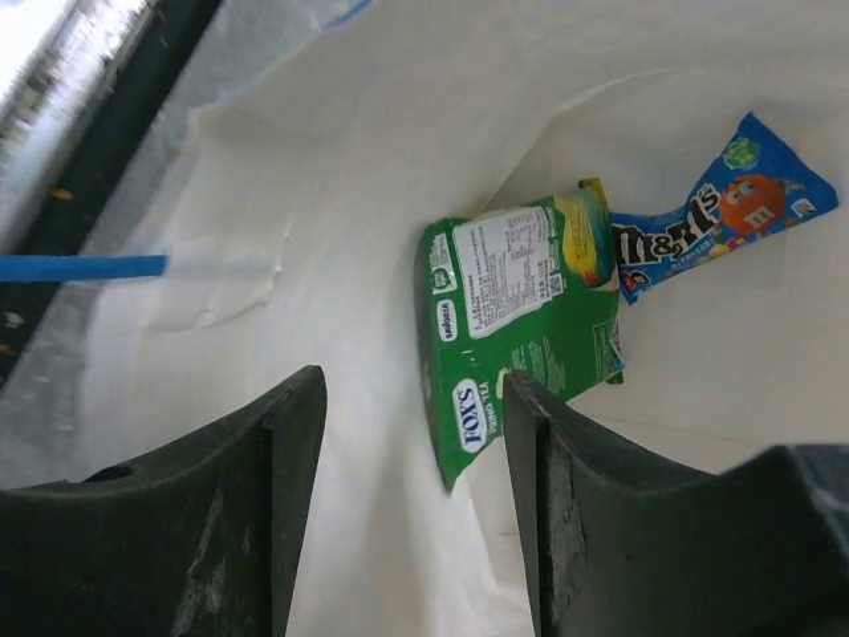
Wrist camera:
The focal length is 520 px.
What advance is still needed to bring the fingertips level with the blue packet? around 143 millimeters
my fingertips and the blue handle, less than 40 millimeters apart? nope
Is the blue packet left or right of the robot hand? right
